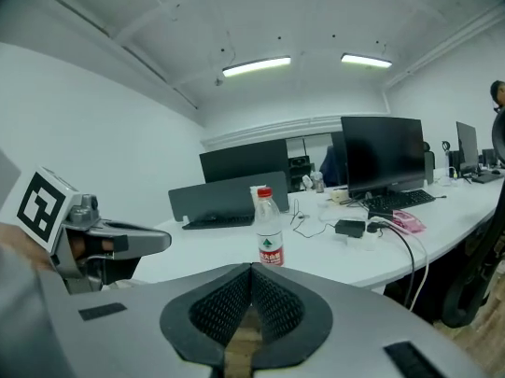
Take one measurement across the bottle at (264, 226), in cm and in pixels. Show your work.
Actual size: about 5.7 cm
Endpoints: (255, 227), (280, 225)
Apparent size = sqrt((280 - 255)^2 + (227 - 225)^2) = 25 px
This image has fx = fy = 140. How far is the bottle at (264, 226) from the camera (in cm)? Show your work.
Distance = focal length * actual size / apparent size = 140 * 5.7 / 25 = 31.9 cm
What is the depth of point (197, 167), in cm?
293.1
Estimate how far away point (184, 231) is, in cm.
77.4
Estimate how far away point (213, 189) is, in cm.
85.1
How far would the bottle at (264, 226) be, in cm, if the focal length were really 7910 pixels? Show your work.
Distance = focal length * actual size / apparent size = 7910 * 5.7 / 25 = 1803.5 cm
